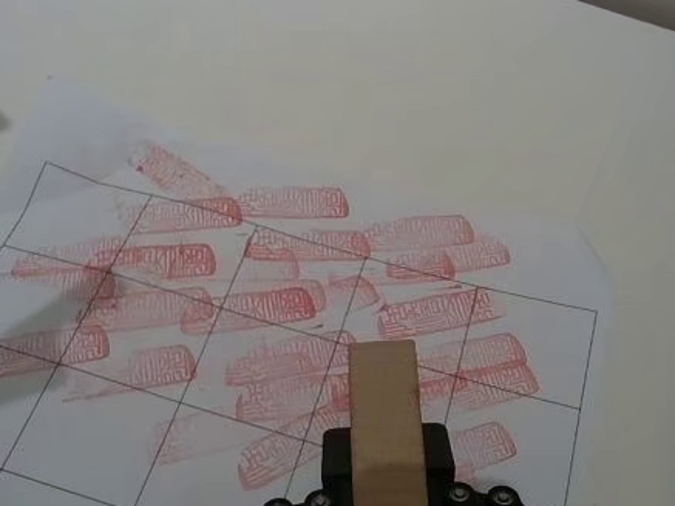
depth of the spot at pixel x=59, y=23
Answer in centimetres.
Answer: 25.9 centimetres
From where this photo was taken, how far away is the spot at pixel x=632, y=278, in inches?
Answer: 8.5 inches
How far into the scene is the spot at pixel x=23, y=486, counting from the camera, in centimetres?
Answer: 19.4 centimetres
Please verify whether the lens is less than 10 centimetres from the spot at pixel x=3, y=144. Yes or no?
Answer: no
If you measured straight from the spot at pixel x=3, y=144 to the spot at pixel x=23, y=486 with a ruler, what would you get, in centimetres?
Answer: 12.6 centimetres
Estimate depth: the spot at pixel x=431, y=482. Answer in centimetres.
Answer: 15.3 centimetres
